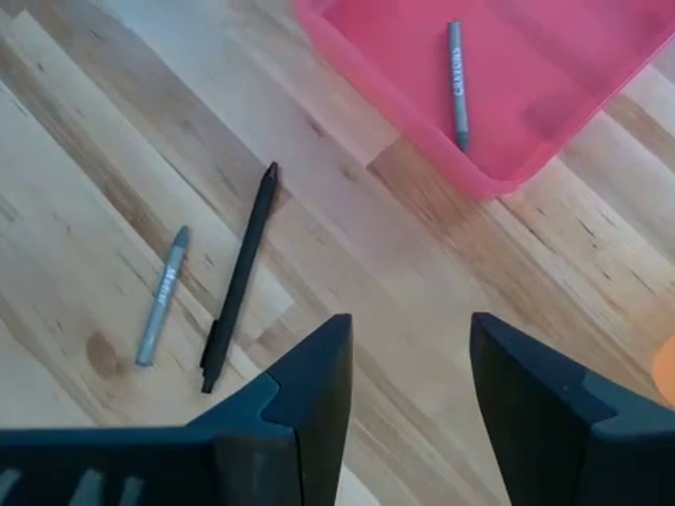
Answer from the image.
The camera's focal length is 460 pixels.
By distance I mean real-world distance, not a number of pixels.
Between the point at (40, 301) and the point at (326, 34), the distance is 245 millimetres.
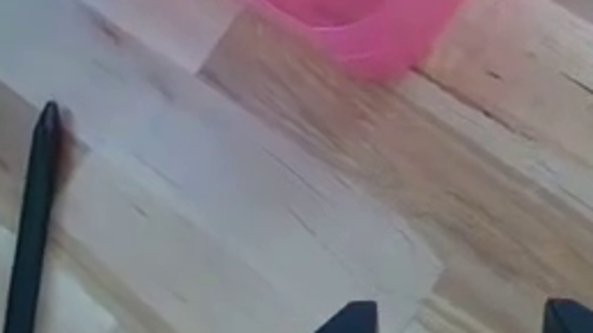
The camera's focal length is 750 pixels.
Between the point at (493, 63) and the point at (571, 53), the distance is 27 millimetres.
